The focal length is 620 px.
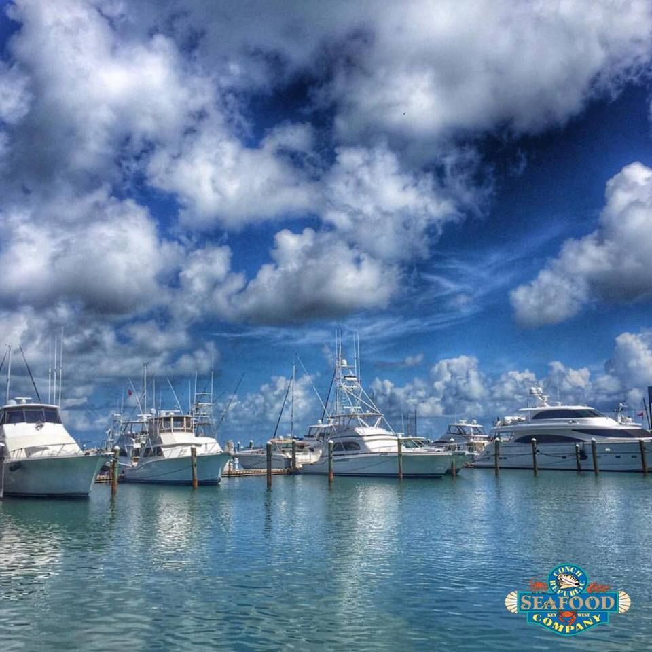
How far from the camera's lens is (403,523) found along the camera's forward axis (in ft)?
108

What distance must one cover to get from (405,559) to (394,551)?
1.59 metres

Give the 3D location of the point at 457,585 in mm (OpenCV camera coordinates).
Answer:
(4055, 8016, 19281)

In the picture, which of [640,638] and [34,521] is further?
[34,521]

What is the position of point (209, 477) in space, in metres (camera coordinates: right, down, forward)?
(-11.21, 14.61, 60.16)

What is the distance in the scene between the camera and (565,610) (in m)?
16.4

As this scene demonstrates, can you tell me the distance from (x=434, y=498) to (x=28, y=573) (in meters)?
30.2

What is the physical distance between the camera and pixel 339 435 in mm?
70062

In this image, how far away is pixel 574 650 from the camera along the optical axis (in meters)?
14.0

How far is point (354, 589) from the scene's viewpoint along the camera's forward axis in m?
19.0

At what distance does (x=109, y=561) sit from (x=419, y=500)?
83.7ft

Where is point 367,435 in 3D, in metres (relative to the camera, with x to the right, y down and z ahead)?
(4.46, 11.91, 67.88)

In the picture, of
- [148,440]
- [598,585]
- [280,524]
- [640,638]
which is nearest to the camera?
[640,638]

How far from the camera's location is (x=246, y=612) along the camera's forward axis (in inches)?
662

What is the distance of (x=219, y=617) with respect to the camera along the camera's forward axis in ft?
54.1

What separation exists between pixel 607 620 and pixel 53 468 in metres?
39.7

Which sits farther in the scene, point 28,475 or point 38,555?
point 28,475

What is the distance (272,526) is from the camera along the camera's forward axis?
3269 cm

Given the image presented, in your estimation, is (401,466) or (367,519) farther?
(401,466)

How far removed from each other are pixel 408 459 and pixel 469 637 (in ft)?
161

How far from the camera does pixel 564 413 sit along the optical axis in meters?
74.8

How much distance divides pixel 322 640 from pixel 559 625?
586 cm

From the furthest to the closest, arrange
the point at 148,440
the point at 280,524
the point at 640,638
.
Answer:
1. the point at 148,440
2. the point at 280,524
3. the point at 640,638
